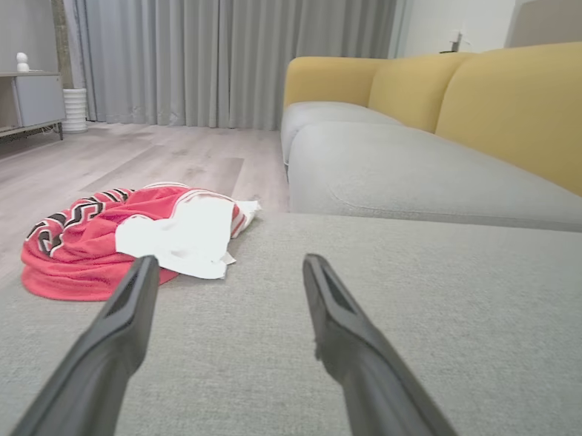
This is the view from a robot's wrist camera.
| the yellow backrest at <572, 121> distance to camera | 96.6 cm |
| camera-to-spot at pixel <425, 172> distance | 82.1 cm |
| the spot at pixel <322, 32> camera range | 357.9 cm |
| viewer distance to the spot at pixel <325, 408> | 20.8 cm |
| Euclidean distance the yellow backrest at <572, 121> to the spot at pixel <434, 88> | 87.1 cm |
